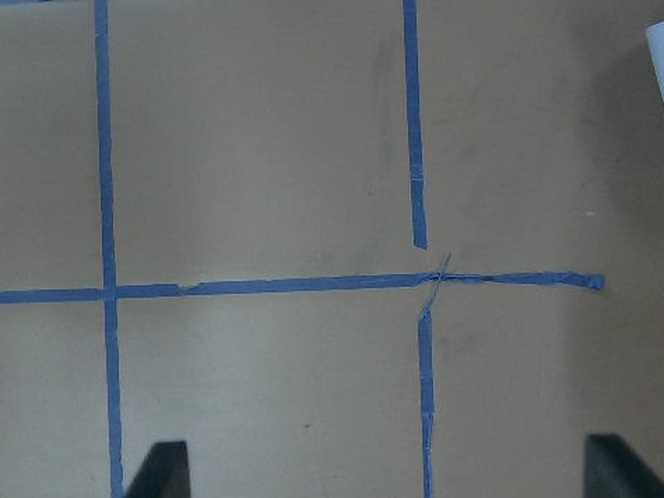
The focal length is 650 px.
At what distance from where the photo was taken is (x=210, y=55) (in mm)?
495

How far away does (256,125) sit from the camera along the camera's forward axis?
0.495m

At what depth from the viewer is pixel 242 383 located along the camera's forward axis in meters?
0.504

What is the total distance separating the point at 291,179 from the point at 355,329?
12.4cm

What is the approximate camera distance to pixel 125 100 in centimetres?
50.0

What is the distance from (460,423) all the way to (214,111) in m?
0.303

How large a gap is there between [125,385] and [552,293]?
0.335 m

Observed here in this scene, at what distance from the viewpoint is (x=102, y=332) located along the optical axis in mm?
508

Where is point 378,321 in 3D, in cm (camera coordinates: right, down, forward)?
(3.5, 5.5, 49.7)

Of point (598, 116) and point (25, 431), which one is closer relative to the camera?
point (598, 116)

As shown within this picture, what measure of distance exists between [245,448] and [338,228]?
0.183 m

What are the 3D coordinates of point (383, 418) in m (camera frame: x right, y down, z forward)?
(0.039, 0.129, 0.500)

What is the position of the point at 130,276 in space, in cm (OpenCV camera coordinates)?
(-15.6, 2.1, 50.5)

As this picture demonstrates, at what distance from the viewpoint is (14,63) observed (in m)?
0.503

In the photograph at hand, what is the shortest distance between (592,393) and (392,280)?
171 mm

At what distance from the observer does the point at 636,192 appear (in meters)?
0.483

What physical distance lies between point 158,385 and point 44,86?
250 millimetres

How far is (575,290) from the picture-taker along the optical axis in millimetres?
488

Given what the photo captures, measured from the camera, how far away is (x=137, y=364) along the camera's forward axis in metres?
0.508
